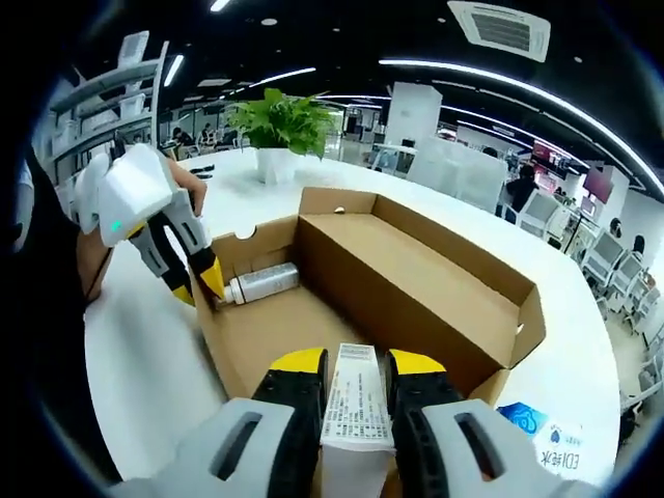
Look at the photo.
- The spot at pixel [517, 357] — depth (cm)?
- It's 11.9 centimetres away.
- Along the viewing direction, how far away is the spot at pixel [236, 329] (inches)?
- Roughly 8.6 inches from the viewpoint.
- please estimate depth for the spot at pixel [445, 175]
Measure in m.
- I'd say 0.891 metres.
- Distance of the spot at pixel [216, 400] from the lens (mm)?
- Estimated at 146 millimetres.
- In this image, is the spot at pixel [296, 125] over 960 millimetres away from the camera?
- No.
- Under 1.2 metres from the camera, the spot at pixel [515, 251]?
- Yes.
